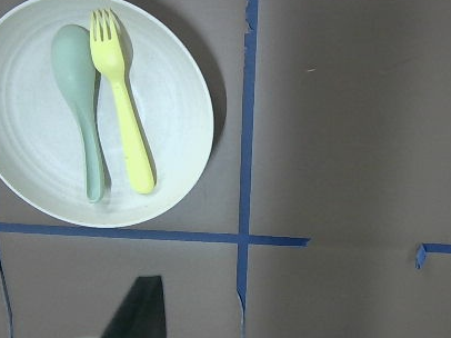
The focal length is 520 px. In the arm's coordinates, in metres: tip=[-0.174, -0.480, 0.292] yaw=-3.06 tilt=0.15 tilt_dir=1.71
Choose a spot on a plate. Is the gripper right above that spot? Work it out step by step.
Plate: pixel (23, 122)
Where the gripper would land: (299, 83)
Gap right in the image: about -0.235 m
Gap up in the image: about -0.028 m
Image right, in the arm's axes = (cos(yaw), sin(yaw)) = (cos(-3.06), sin(-3.06)) = (-0.997, -0.082)
Image up, in the arm's axes = (-sin(yaw), cos(yaw)) = (0.082, -0.997)
Move = gap right * image right + gap up * image up = -0.235 * (-0.997, -0.082) + (-0.028) * (0.082, -0.997) = (0.232, 0.047) m
Goal = tip + move = (-0.174, -0.480) + (0.232, 0.047) = (0.058, -0.433) m
Distance to move = sqrt(0.232^2 + 0.047^2) = 0.237 m
Lined up (within 0.02 m)? 0.237 >= 0.02, so no
